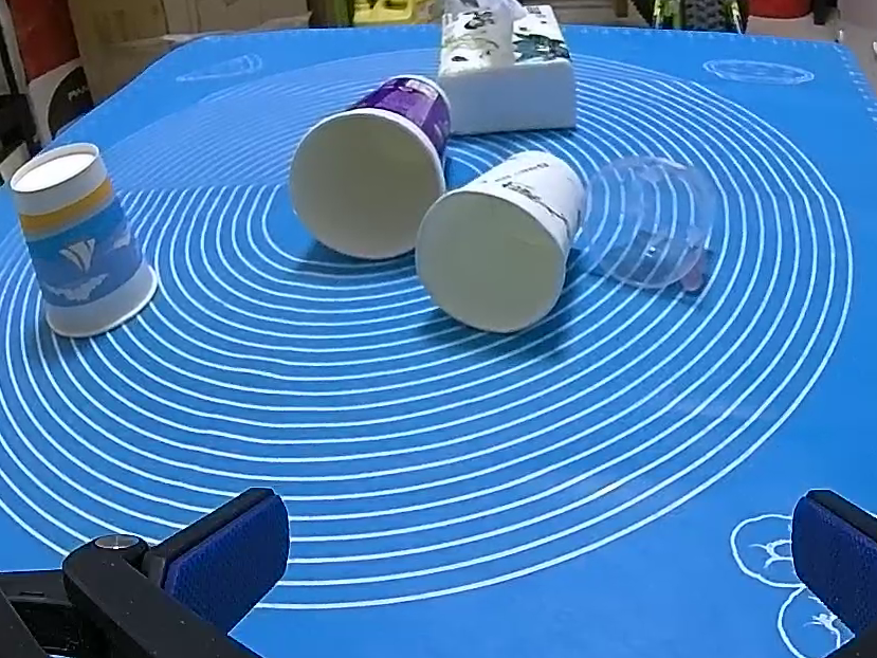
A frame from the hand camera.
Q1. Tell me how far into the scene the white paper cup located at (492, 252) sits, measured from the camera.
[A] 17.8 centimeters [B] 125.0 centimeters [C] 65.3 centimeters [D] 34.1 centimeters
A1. [D] 34.1 centimeters

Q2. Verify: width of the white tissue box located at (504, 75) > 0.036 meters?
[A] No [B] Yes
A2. [B] Yes

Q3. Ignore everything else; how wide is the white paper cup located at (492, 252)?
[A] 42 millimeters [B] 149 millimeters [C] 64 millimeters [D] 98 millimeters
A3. [C] 64 millimeters

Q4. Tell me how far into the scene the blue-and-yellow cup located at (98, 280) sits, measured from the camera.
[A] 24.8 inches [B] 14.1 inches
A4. [B] 14.1 inches

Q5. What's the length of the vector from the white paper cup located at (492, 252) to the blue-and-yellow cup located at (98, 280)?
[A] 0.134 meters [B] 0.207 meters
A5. [B] 0.207 meters

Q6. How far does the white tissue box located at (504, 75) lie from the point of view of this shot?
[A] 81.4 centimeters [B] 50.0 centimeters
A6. [B] 50.0 centimeters

